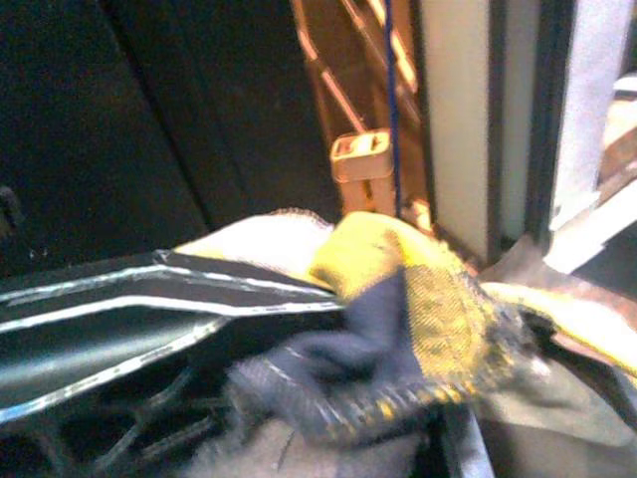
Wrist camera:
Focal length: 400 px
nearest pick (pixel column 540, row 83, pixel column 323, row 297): Pixel column 323, row 297
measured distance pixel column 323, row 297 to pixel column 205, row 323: 0.8 inches
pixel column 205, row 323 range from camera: 2.5 inches
